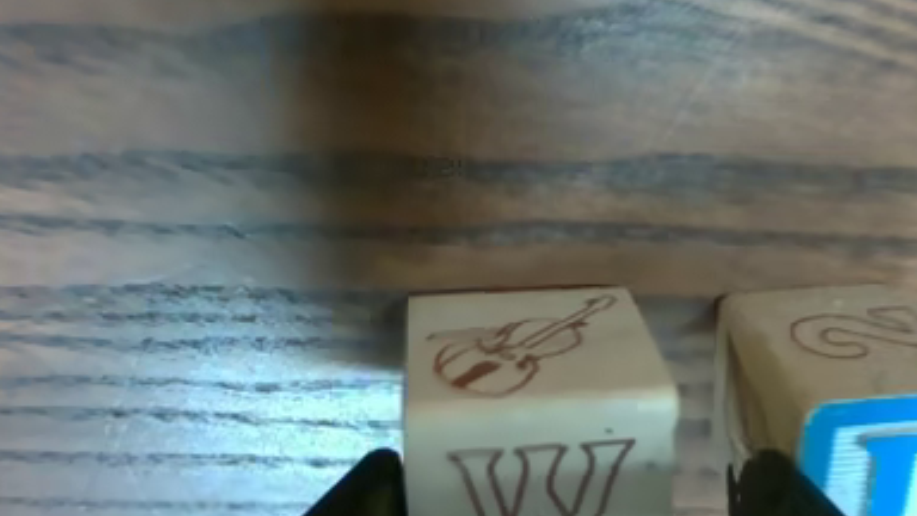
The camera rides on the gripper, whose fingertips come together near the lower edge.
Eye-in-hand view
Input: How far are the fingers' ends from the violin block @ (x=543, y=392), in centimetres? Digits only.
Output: 2
